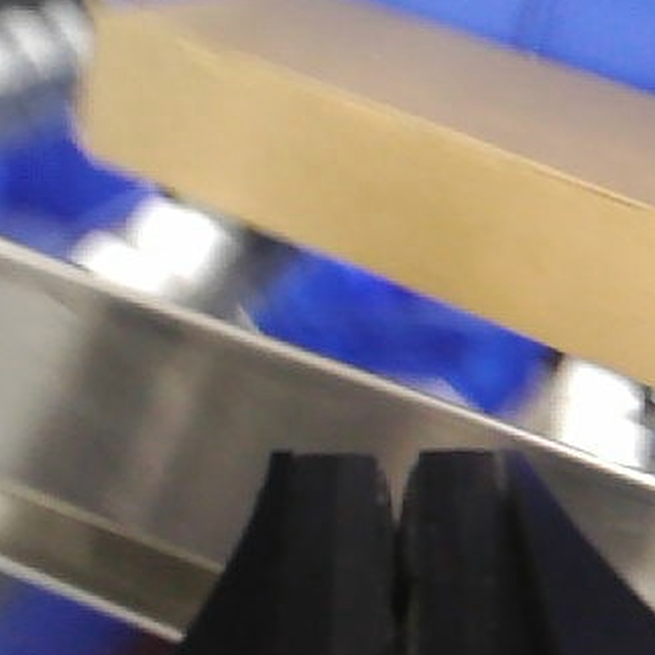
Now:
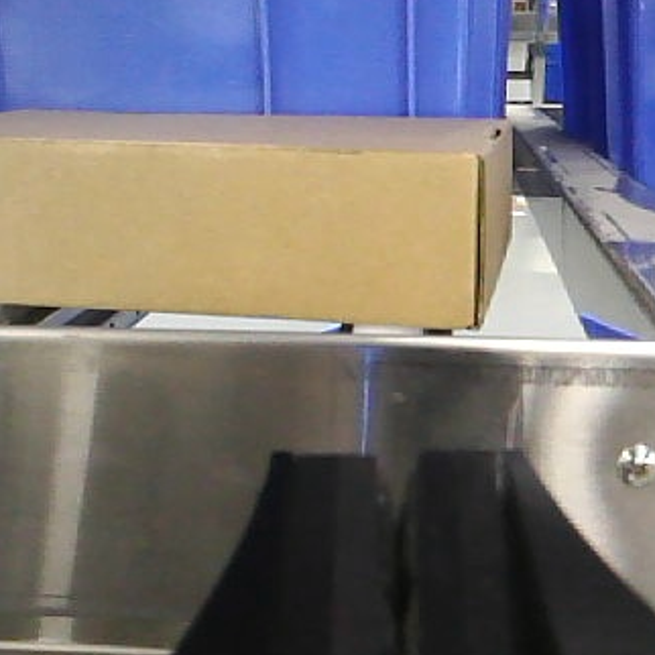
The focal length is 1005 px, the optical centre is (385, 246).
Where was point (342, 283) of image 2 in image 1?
[575, 319]
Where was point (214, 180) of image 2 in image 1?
[482, 184]
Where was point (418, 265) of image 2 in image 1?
out of view
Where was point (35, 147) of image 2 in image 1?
[319, 98]
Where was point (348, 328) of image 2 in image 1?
[567, 354]
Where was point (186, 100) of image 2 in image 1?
[450, 8]
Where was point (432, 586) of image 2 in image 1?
on the gripper
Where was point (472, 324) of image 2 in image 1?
out of view
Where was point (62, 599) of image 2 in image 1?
hidden
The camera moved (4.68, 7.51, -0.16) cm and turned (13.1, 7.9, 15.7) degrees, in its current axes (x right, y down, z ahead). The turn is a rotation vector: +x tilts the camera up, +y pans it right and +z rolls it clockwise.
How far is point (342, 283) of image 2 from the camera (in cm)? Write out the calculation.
In image 1: (575, 319)
Lens distortion: small
With the camera's turn undone = (575, 319) rotated by (-13.1, -7.9, -15.7) degrees = (485, 515)
Shift in y = 515 - 283 = 232 px
Pixels from centre = 515 - 246 = 269 px
Depth = (focal length * move down - pixels from centre * move ahead) / shift = (1005 * 7.51 - 269 * (-0.16)) / 232 = (7547.55 - (-43.04)) / 232 = 7590.59 / 232 = 32.7 cm
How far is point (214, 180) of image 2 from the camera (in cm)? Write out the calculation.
In image 1: (482, 184)
Lens distortion: small
With the camera's turn undone = (482, 184) rotated by (-13.1, -7.9, -15.7) degrees = (356, 408)
Shift in y = 408 - 180 = 228 px
Pixels from centre = 408 - 246 = 162 px
Depth = (focal length * move down - pixels from centre * move ahead) / shift = (1005 * 7.51 - 162 * (-0.16)) / 228 = (7547.55 - (-25.92)) / 228 = 7573.47 / 228 = 33.2 cm
